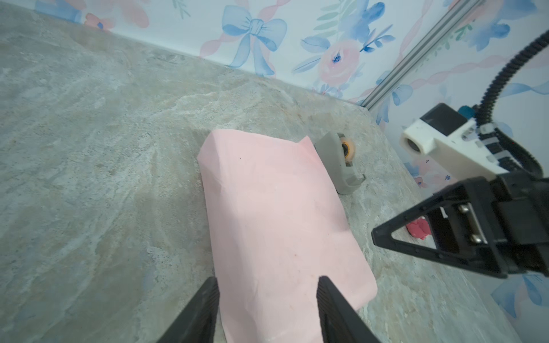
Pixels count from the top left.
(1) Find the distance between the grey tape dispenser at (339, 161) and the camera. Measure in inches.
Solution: Approximately 14.7 in.
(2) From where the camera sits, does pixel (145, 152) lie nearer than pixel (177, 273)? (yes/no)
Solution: no
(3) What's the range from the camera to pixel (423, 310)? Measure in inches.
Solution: Maybe 12.9 in.
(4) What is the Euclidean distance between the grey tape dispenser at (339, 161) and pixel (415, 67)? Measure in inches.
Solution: Straight line: 20.5 in.
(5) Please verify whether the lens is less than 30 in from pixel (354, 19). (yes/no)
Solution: yes
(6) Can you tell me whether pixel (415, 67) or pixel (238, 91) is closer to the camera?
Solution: Pixel (238, 91) is in front.
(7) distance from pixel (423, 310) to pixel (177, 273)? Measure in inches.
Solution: It comes to 15.7 in.
